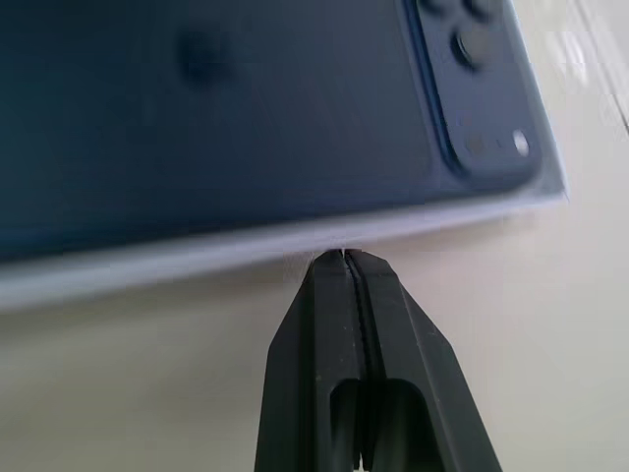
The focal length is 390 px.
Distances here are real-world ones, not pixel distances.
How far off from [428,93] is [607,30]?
206 mm

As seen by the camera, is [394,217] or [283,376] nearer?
[283,376]

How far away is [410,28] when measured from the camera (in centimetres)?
11.2

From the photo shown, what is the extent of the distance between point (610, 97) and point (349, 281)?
0.23 m

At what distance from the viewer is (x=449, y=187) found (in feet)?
0.37

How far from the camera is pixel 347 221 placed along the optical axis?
0.10m

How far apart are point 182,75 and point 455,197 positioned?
0.265ft

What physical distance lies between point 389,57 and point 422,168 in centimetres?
3.3

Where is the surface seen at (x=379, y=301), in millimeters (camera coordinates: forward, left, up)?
(70, -13, -12)

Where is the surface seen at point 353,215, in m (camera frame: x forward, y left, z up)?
(0.099, -0.011, 0.005)

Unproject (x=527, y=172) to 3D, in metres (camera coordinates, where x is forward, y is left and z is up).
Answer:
(0.127, -0.072, 0.021)

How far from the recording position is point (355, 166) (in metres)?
0.10

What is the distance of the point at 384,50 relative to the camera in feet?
0.35

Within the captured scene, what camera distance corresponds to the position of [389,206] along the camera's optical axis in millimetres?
105

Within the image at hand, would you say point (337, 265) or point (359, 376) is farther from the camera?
point (337, 265)

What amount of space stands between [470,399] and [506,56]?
0.11m

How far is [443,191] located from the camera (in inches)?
4.40

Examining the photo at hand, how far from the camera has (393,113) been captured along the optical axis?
0.11m

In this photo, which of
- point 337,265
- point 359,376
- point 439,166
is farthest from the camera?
point 439,166

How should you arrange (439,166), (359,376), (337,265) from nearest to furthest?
(359,376) → (337,265) → (439,166)

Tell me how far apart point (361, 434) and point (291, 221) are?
46 mm

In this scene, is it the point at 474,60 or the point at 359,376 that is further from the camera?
the point at 474,60

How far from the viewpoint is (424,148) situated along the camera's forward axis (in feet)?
0.36
